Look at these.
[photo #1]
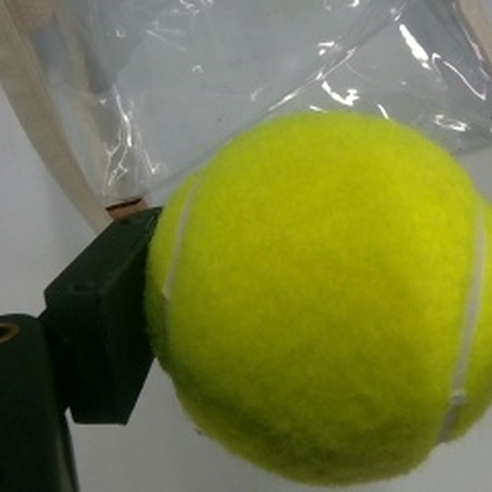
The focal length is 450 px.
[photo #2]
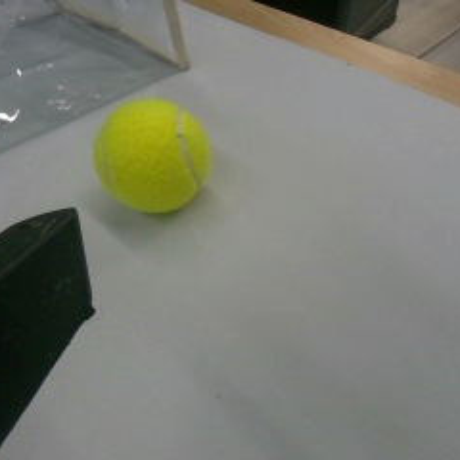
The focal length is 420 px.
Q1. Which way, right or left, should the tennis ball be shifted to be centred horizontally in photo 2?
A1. right

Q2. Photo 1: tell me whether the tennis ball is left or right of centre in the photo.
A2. right

